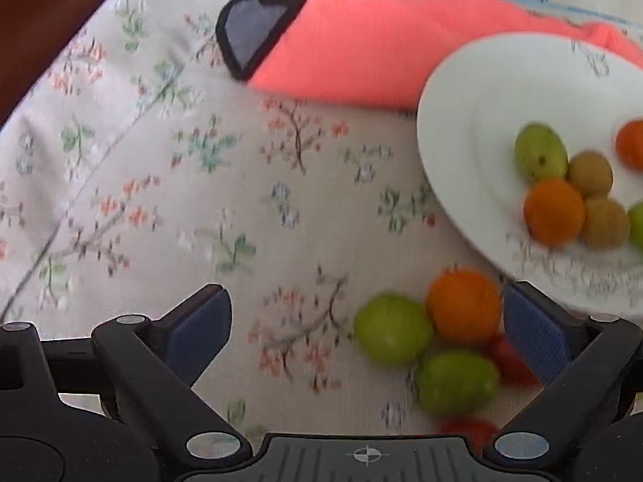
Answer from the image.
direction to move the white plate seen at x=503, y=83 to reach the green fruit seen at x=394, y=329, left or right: left
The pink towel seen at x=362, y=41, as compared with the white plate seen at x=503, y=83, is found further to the left in the image.
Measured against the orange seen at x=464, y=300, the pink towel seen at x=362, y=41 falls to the left in the image.
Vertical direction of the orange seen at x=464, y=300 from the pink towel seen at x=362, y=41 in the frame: down
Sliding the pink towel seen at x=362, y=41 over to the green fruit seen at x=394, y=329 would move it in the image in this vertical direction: down.
